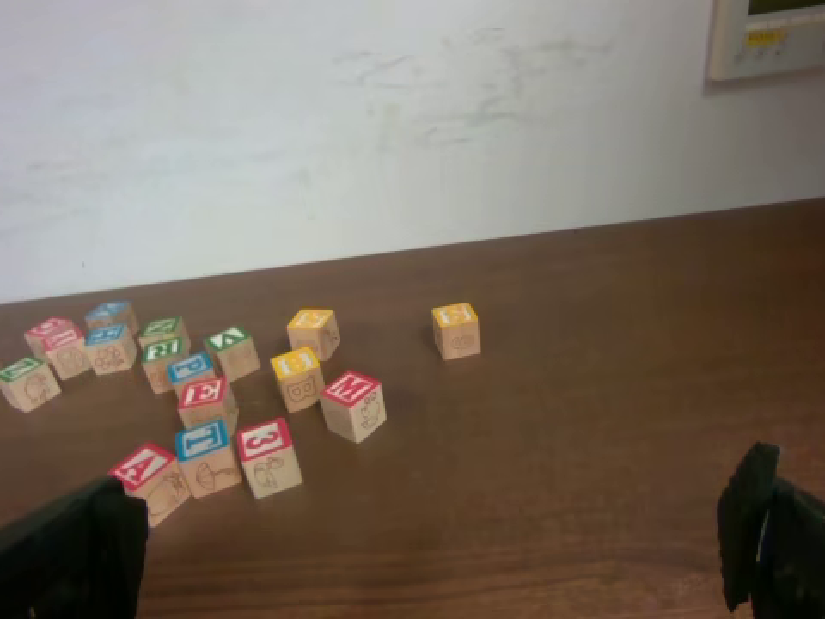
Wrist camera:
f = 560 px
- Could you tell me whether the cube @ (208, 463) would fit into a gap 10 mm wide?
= no
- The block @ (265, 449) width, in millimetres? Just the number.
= 30
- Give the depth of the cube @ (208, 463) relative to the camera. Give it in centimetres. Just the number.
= 32.9
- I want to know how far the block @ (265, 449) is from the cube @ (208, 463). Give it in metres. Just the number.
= 0.036
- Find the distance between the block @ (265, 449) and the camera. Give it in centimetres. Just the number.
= 32.6
